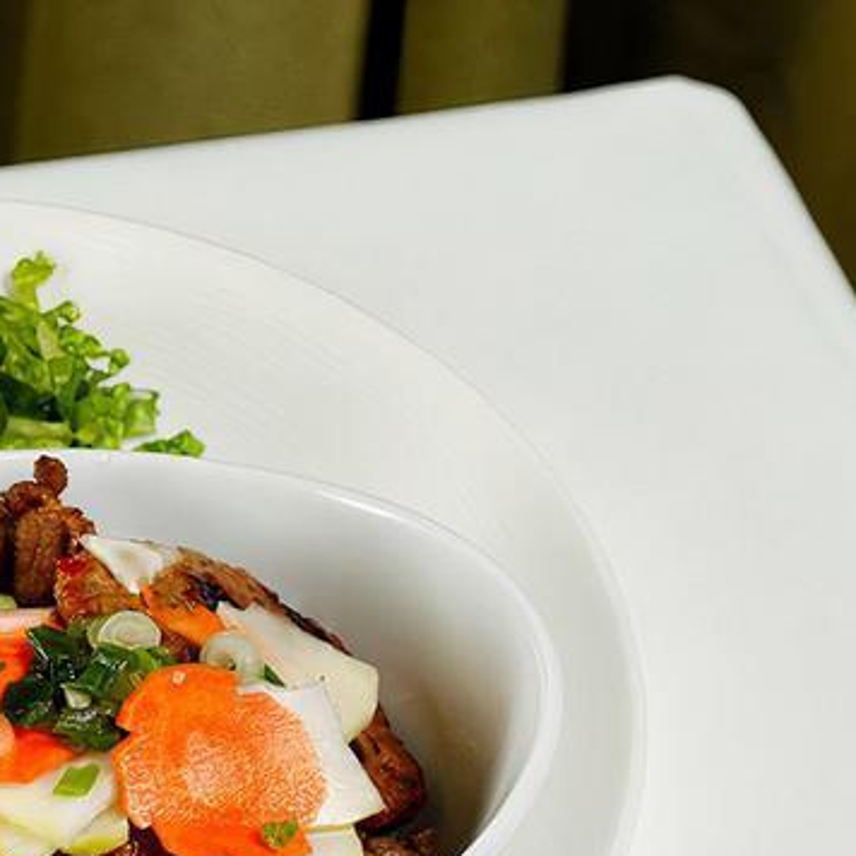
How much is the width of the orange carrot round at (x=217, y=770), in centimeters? My estimate is 4.3 cm.
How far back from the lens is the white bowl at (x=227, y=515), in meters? Somewhere near 0.701 m.
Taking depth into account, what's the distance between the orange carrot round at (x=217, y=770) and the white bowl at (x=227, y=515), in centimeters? Close to 7.9 cm.
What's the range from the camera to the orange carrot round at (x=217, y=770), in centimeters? Roughly 64.1 cm from the viewpoint.
